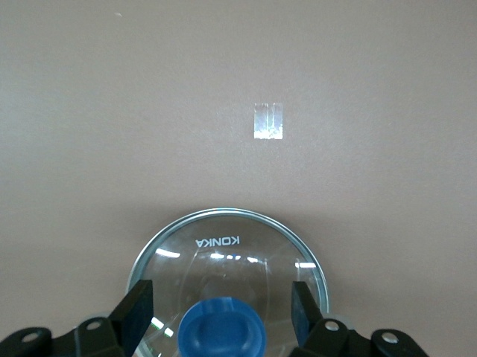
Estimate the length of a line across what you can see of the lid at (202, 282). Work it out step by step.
Actual span ≈ 16.7 cm
Edges: (128, 283), (325, 281)
Span in the image = √((325 − 128)² + (283 − 281)²) = 197 px
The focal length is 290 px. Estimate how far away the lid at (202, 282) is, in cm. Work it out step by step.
Depth = focal length × actual span / span in the image = 290 × 16.7 / 197 = 24.6 cm
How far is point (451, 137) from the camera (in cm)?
23.9
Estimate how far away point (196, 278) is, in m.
0.25
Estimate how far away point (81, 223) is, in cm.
25.1
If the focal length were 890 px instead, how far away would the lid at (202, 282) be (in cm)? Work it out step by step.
Depth = focal length × actual span / span in the image = 890 × 16.7 / 197 = 75.4 cm
